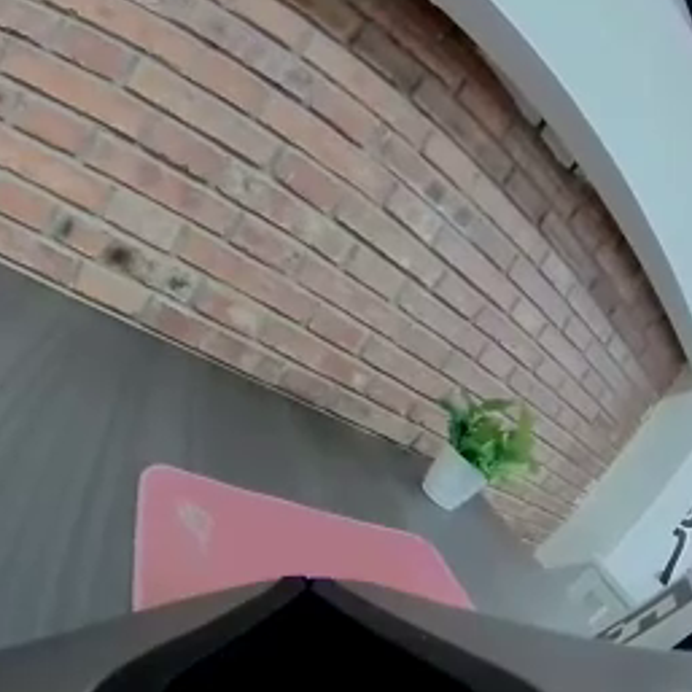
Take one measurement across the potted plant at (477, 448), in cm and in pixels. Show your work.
Actual span ≈ 15.3 cm
Opposite edges: (477, 402), (477, 491)
Span in pixels = 491 - 402 = 89 px
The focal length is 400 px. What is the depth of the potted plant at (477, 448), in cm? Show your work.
Distance from the camera = focal length × actual span / span in pixels = 400 × 15.3 / 89 = 68.8 cm
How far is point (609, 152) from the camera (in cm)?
52.4
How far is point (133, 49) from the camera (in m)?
0.437
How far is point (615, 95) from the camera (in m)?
0.479
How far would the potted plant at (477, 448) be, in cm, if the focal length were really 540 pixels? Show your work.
Distance from the camera = focal length × actual span / span in pixels = 540 × 15.3 / 89 = 92.8 cm
